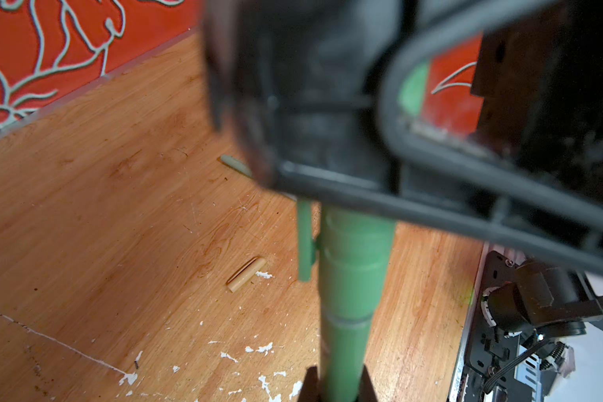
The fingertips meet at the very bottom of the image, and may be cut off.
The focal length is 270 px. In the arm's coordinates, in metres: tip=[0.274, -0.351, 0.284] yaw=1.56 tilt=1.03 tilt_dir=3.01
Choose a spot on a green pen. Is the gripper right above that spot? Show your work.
Green pen: at (346, 352)
Going straight down, the gripper lands at: (329, 378)
Gap right in the picture ≈ -0.004 m
Gap up in the picture ≈ 0.003 m
Picture right, in the arm's axes = (cos(yaw), sin(yaw)) = (cos(1.56), sin(1.56)) = (0.011, 1.000)
Picture up, in the arm's axes = (-sin(yaw), cos(yaw)) = (-1.000, 0.011)
Move = gap right · picture right + gap up · picture up = -0.004 · (0.011, 1.000) + 0.003 · (-1.000, 0.011) = (-0.003, -0.004) m
Goal = tip + move = (0.274, -0.351) + (-0.003, -0.004) = (0.271, -0.355) m
Length of the move = √((-0.003)² + (-0.004)²) = 0.005 m
Lined up (within 0.02 m)? 0.005 < 0.02, so yes
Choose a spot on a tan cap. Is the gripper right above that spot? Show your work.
Tan cap: at (246, 274)
Going straight down, the gripper lands at: (329, 378)
Gap right in the picture ≈ -0.064 m
Gap up in the picture ≈ 0.131 m
Picture right, in the arm's axes = (cos(yaw), sin(yaw)) = (cos(1.56), sin(1.56)) = (0.011, 1.000)
Picture up, in the arm's axes = (-sin(yaw), cos(yaw)) = (-1.000, 0.011)
Move = gap right · picture right + gap up · picture up = -0.064 · (0.011, 1.000) + 0.131 · (-1.000, 0.011) = (-0.132, -0.063) m
Goal = tip + move = (0.274, -0.351) + (-0.132, -0.063) = (0.142, -0.414) m
Length of the move = √((-0.132)² + (-0.063)²) = 0.146 m
Lined up (within 0.02 m)? 0.146 ≥ 0.02, so no
